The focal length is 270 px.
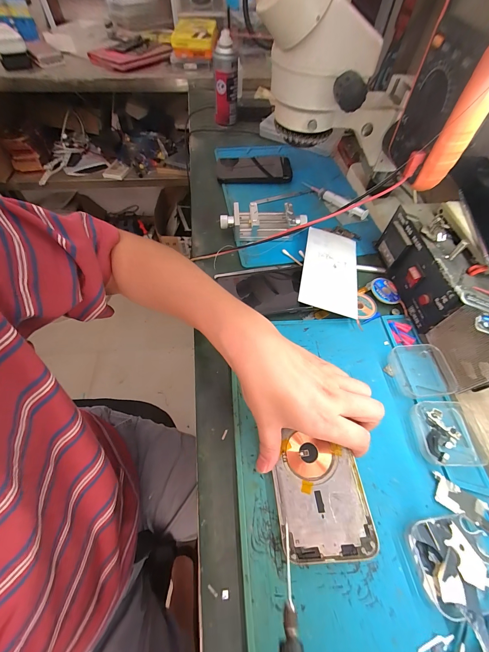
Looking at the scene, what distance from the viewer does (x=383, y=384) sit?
1.041 feet

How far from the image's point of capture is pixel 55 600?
0.819ft

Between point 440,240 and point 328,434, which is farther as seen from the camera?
point 440,240

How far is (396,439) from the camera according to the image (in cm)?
28.7

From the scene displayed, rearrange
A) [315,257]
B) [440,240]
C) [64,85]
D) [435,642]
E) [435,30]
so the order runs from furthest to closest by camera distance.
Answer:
[64,85]
[315,257]
[440,240]
[435,30]
[435,642]

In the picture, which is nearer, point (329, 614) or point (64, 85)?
point (329, 614)

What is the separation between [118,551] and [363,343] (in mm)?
388

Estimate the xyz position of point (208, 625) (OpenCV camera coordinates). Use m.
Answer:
(-0.028, 0.233, 0.209)

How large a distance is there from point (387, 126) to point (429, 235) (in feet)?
0.566

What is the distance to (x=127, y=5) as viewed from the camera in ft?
2.464

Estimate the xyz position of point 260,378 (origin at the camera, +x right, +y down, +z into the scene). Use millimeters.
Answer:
(12, 42, 215)

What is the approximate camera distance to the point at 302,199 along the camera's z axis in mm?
510

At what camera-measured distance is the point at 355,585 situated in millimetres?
225

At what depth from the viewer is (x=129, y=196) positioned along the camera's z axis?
1.318 meters

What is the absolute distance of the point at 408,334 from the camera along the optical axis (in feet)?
1.153

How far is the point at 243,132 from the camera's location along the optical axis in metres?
0.624

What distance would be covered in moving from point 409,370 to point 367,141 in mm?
328

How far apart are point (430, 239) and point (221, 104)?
539 mm

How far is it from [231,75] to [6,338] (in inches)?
24.83

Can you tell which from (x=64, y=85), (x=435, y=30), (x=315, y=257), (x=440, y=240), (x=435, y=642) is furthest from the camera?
(x=64, y=85)

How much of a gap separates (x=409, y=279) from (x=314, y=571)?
0.335m

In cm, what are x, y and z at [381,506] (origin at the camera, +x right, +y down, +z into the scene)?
(13.0, 17.1, 25.5)

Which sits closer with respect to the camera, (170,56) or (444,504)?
(444,504)
